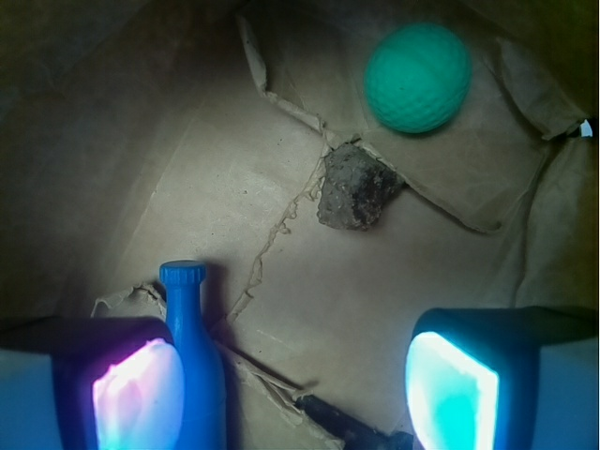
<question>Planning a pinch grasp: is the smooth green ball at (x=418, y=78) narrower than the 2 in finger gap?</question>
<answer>Yes.</answer>
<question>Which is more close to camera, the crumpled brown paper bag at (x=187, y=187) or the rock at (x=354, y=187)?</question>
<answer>The rock.</answer>
